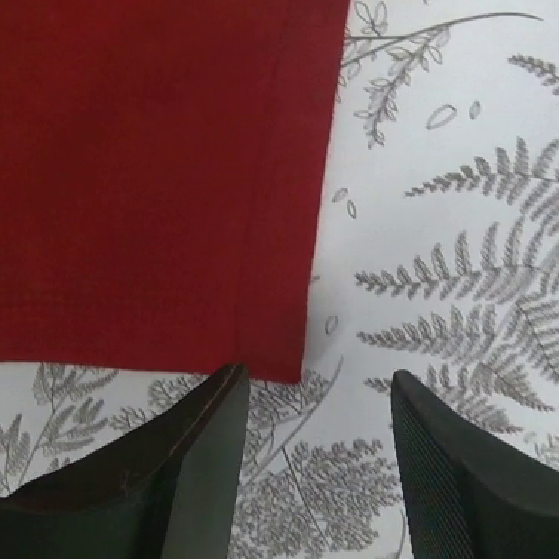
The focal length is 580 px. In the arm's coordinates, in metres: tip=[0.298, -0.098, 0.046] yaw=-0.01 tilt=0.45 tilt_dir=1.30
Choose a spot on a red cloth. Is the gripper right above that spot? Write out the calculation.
Red cloth: pixel (92, 125)
Going straight down, the gripper lands at: (304, 326)
Offset right in the picture ≈ -0.052 m
Offset up in the picture ≈ 0.060 m
Picture right, in the arm's axes = (cos(yaw), sin(yaw)) = (cos(-0.01), sin(-0.01)) = (1.000, -0.010)
Picture up, in the arm's axes = (-sin(yaw), cos(yaw)) = (0.010, 1.000)
Move = offset right · picture right + offset up · picture up = -0.052 · (1.000, -0.010) + 0.060 · (0.010, 1.000) = (-0.051, 0.061) m
Target = tip + move = (0.298, -0.098) + (-0.051, 0.061) = (0.247, -0.037) m
Length of the move = √((-0.051)² + 0.061²) = 0.080 m
Lined up (within 0.02 m)? 0.080 ≥ 0.02, so no
